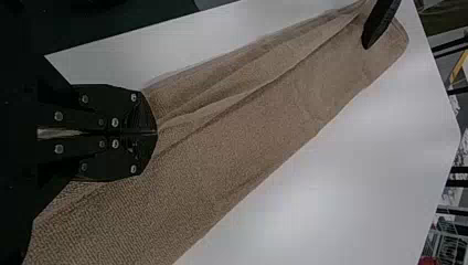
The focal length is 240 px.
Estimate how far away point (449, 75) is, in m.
3.507
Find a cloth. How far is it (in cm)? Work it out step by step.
Position in the image: (243, 107)
Opposite edges: (157, 82), (253, 188)
Apparent span = sqrt((253 - 157)^2 + (188 - 82)^2) = 143 px
Physical span ≈ 15.4 cm
Distance = focal length * physical span / apparent span = 240 * 15.4 / 143 = 25.8 cm
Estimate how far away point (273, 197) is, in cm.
30.5
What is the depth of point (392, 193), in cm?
47.6
